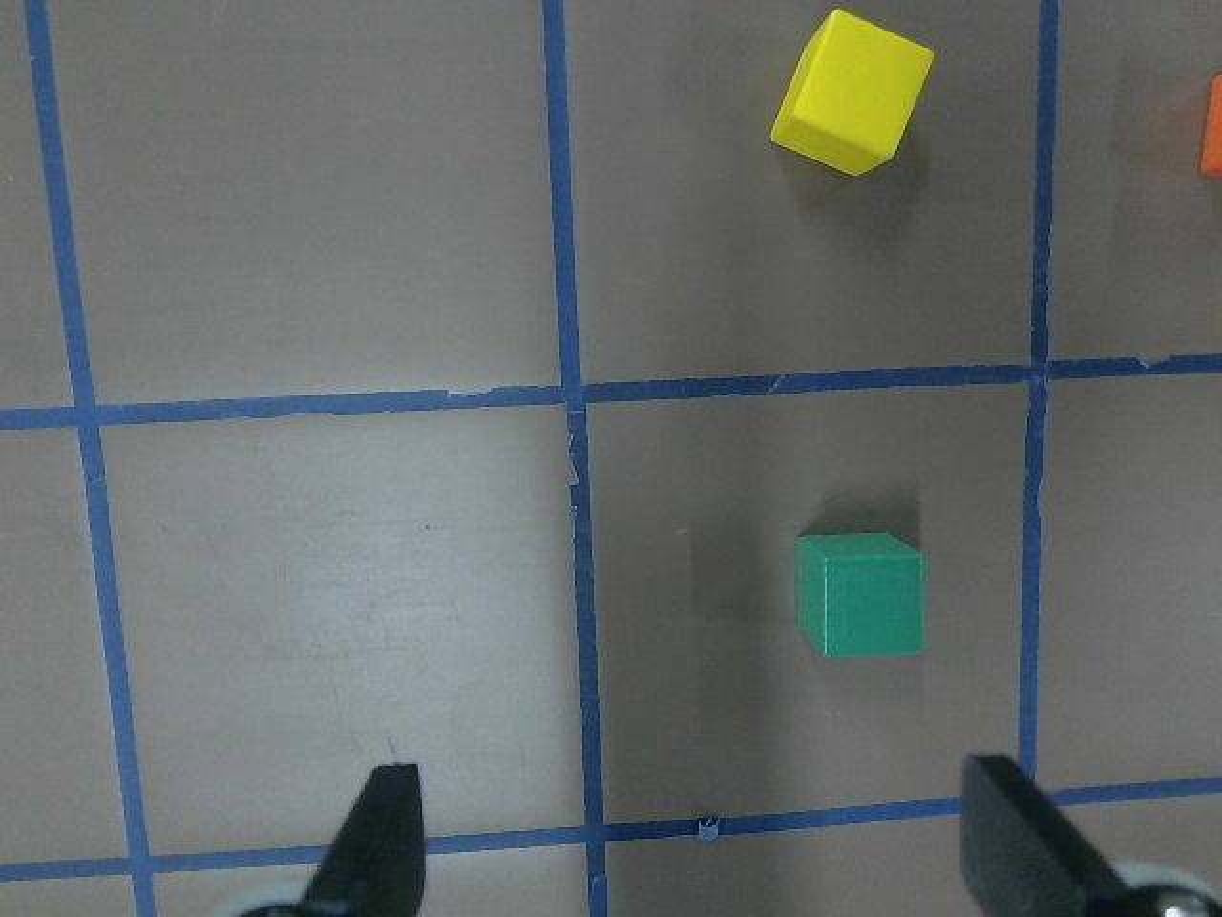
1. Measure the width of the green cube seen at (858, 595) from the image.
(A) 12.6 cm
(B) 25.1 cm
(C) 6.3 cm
(C)
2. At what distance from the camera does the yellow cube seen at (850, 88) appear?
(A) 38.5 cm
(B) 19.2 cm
(A)
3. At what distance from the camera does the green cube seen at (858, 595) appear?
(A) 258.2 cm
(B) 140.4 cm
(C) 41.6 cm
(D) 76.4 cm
(C)
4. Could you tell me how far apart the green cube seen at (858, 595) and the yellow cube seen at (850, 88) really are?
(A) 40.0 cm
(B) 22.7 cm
(B)
